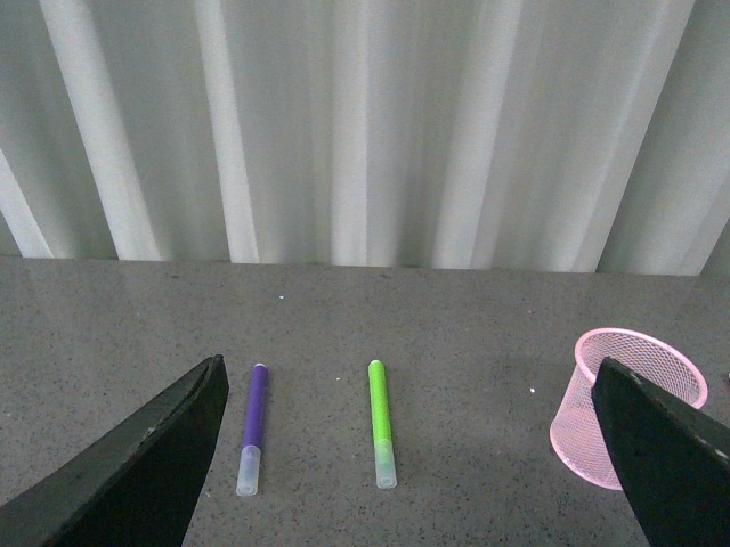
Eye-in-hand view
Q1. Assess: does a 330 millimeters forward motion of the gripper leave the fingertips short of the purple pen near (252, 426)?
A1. nope

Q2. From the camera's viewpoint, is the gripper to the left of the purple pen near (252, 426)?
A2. nope

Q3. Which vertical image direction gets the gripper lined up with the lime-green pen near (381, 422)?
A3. down

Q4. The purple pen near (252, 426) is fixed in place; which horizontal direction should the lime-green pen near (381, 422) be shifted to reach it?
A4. left

